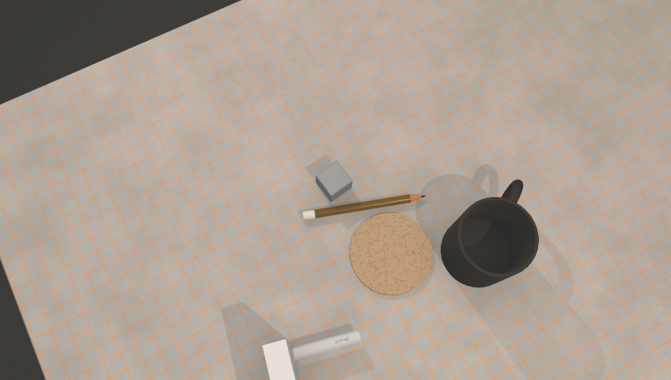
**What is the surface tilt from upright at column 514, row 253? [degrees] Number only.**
0

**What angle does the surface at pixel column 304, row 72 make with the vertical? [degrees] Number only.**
90

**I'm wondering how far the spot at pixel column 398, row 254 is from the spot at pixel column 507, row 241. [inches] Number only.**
4.8

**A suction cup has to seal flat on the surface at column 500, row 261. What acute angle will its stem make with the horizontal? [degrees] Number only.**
90

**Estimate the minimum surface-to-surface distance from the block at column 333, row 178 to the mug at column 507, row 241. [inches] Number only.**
4.5

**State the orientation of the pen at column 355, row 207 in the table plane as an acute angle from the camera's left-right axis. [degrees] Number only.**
10

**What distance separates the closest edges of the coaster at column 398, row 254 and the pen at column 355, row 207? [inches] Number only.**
0.3

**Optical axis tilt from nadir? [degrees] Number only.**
16

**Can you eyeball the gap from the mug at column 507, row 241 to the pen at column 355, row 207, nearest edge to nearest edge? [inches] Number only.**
1.7

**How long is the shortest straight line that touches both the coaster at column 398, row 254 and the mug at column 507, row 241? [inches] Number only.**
0.4

